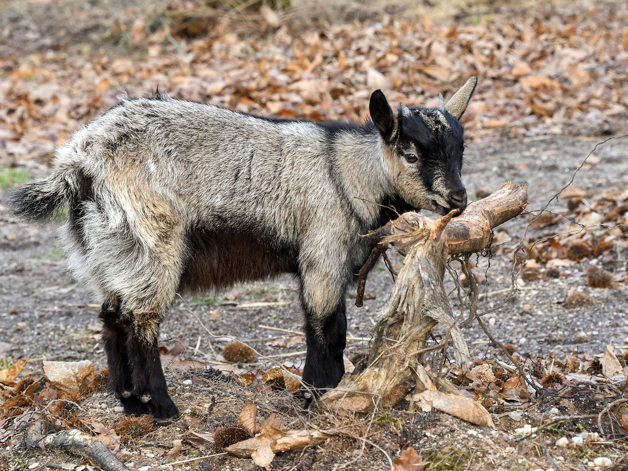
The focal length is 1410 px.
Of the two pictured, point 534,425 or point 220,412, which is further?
point 220,412

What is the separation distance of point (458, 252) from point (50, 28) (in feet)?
82.5

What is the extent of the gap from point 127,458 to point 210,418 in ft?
2.74

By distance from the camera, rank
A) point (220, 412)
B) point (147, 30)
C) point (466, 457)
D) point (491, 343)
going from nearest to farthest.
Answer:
point (466, 457) → point (220, 412) → point (491, 343) → point (147, 30)

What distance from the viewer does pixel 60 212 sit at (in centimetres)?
836

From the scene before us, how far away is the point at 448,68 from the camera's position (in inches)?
822

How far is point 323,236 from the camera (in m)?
8.23

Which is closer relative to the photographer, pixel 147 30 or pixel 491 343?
pixel 491 343

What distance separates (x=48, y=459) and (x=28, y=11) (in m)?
26.8

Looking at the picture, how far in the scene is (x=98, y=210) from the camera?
7.83 meters

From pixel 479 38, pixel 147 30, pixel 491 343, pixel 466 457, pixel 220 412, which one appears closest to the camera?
pixel 466 457

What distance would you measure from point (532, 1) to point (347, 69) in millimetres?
9160

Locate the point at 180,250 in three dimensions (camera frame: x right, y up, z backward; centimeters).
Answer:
(-75, -9, -796)

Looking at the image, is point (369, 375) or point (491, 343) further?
point (491, 343)

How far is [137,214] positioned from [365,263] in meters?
1.29

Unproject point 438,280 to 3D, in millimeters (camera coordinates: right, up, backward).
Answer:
(575, -206, -6471)

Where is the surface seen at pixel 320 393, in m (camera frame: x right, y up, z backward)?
(0.04, -0.91, -8.05)

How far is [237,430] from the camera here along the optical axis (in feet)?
23.1

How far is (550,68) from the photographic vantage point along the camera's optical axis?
20.9 meters

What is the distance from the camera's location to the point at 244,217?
8231 millimetres

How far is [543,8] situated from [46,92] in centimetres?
1132

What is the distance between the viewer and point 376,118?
8278mm

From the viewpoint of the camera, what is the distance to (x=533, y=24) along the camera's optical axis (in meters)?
25.3
